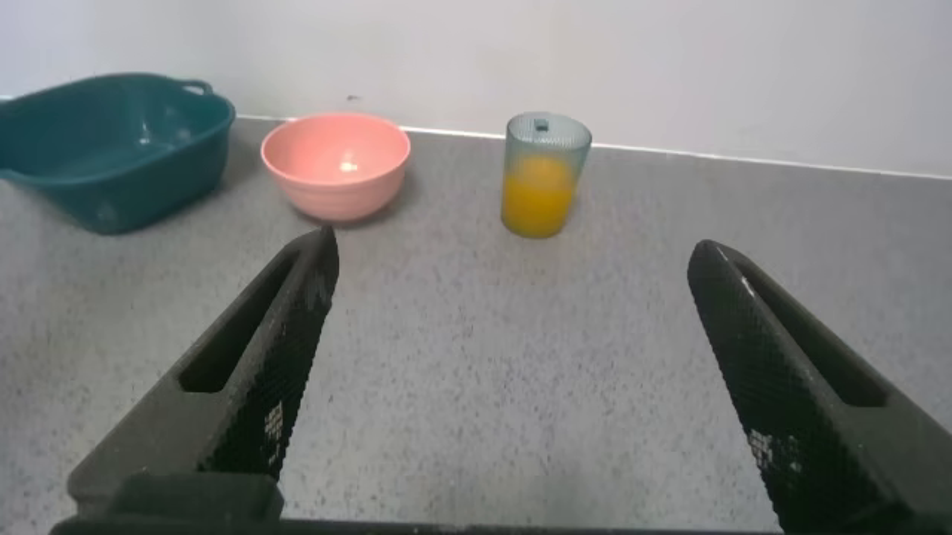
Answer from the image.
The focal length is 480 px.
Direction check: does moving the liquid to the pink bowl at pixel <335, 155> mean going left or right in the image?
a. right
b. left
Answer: b
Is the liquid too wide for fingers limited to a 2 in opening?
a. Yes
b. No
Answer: a
